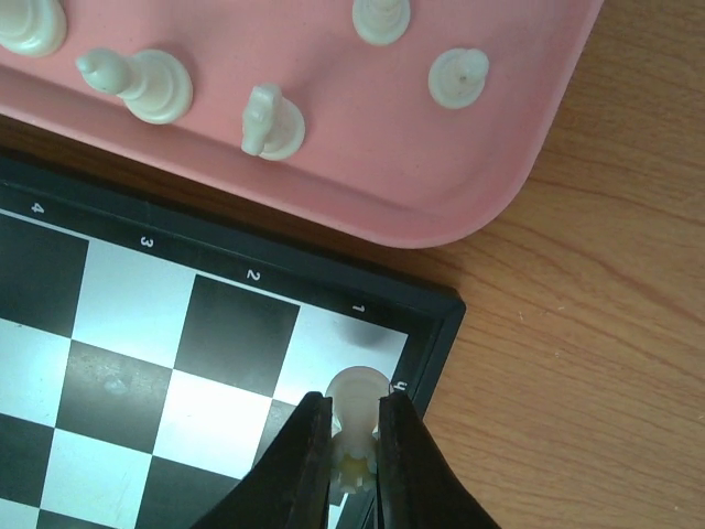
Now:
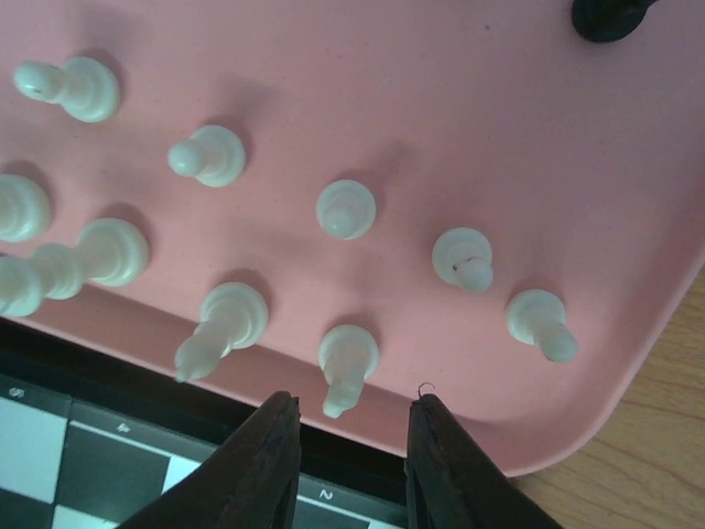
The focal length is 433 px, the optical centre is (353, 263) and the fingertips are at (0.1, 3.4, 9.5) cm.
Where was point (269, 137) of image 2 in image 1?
out of view
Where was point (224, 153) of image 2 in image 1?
out of view
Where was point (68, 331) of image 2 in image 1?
out of view
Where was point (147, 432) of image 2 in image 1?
[61, 212]
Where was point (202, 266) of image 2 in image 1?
[123, 38]
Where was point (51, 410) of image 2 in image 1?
out of view
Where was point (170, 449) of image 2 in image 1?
[87, 231]
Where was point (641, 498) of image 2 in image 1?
[573, 293]
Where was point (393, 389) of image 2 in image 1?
[321, 173]
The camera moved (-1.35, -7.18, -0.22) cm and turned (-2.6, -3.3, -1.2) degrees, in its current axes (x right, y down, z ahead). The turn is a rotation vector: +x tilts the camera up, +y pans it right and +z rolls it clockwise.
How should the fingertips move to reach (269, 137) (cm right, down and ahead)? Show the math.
In image 1: out of view, so can't triangulate
Depth ≈ 11.4 cm
Right of the camera = (x − centre x) × depth ÷ focal length = (269 − 353) × 11.4 ÷ 433 = -2.2 cm
Down from the camera = (y − centre y) × depth ÷ focal length = (137 − 263) × 11.4 ÷ 433 = -3.3 cm
Offset = (right, down, depth) − fingertips = (-2.2, -3.3, 11.4) − (0.1, 3.4, 9.5) = (-2.3, -6.7, 1.9) cm
Between the fingers? no
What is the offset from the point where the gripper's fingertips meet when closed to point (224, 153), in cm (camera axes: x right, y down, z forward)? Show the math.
In image 1: out of view, so can't triangulate
Depth ≈ 10.9 cm
Right of the camera = (x − centre x) × depth ÷ focal length = (224 − 353) × 10.9 ÷ 433 = -3.2 cm
Down from the camera = (y − centre y) × depth ÷ focal length = (153 − 263) × 10.9 ÷ 433 = -2.8 cm
Offset = (right, down, depth) − fingertips = (-3.2, -2.8, 10.9) − (0.1, 3.4, 9.5) = (-3.3, -6.2, 1.4) cm
Between the fingers? no
